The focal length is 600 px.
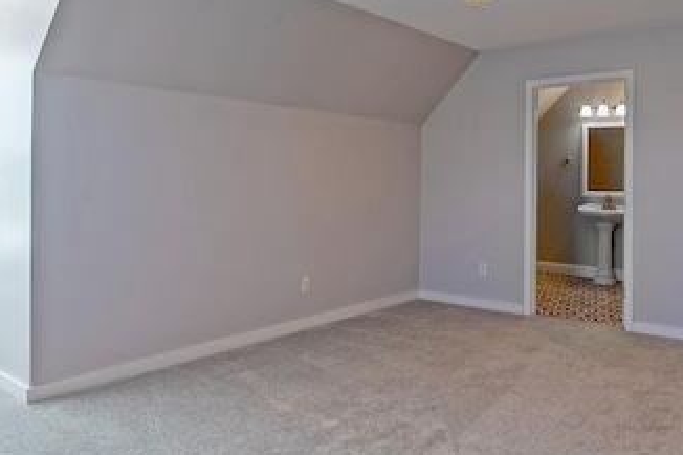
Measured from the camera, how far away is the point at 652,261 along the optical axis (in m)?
4.56

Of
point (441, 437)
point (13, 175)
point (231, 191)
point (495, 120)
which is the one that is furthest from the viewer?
point (495, 120)

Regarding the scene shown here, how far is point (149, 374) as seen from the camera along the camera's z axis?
402cm

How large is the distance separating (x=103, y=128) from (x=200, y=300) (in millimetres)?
1313

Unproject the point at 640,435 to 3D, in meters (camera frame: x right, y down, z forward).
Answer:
(1.48, 1.02, 2.88)

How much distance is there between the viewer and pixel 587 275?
7.13 metres

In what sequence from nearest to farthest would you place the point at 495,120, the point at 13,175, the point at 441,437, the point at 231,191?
the point at 441,437 < the point at 13,175 < the point at 231,191 < the point at 495,120

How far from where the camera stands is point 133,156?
154 inches

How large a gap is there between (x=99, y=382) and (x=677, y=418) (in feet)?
10.8

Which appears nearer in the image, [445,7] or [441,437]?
[441,437]

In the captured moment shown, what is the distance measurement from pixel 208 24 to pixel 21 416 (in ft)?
7.90

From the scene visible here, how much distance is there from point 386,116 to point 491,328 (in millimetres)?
2162

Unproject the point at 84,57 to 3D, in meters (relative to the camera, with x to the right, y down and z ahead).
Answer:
(-1.44, -0.98, 3.54)

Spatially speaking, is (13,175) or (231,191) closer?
(13,175)

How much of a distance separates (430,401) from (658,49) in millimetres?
3299

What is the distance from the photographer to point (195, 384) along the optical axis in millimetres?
3808

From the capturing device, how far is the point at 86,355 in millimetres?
3806

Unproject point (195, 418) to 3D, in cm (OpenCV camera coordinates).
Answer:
(-72, 97, 331)

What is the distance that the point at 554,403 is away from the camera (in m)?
3.31

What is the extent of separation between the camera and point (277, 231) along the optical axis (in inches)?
189

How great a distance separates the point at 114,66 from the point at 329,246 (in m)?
2.28

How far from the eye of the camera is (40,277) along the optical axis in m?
3.59
